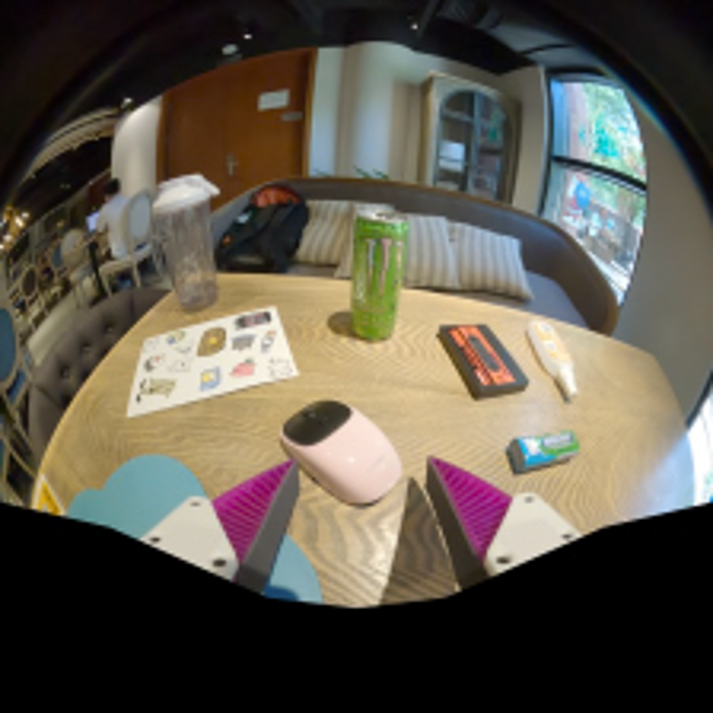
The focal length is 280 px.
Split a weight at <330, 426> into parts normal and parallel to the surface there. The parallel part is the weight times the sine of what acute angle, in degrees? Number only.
14

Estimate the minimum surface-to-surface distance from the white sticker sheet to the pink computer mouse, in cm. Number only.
6.7

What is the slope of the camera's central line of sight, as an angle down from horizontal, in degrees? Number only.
41

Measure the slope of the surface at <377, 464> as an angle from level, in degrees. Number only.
27

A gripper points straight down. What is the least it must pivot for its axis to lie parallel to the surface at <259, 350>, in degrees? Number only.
89

